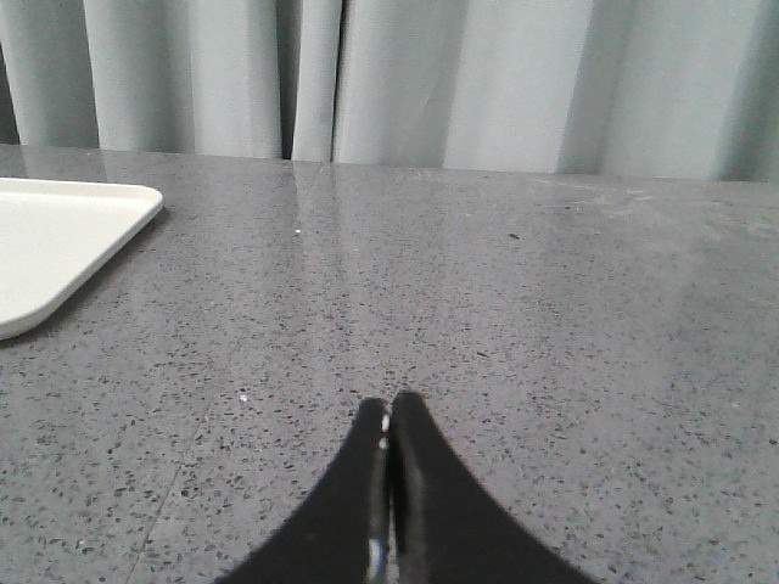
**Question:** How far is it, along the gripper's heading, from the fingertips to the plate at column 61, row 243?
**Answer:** Around 28 cm to go.

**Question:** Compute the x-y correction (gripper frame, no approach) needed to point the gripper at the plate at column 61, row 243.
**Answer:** The in-plane displacement from the gripper axis to the plate at column 61, row 243 amounts to 22 cm to the left and 5 cm down.

